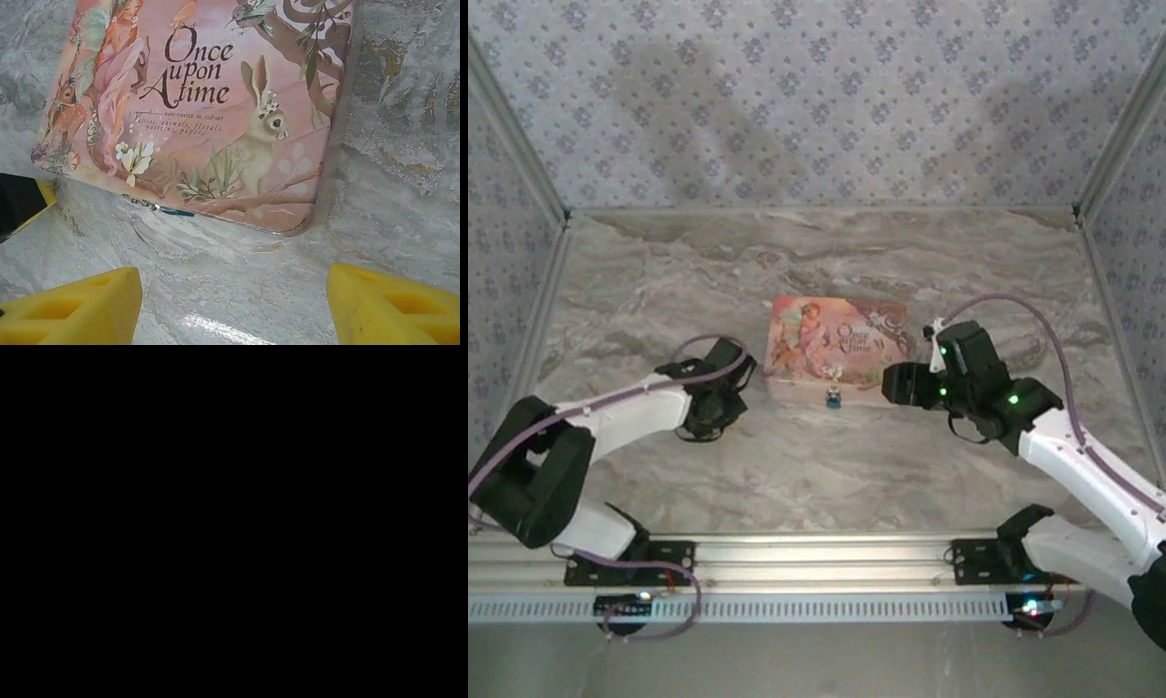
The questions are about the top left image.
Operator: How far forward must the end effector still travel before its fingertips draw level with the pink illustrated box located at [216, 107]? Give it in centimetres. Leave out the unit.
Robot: 10.3
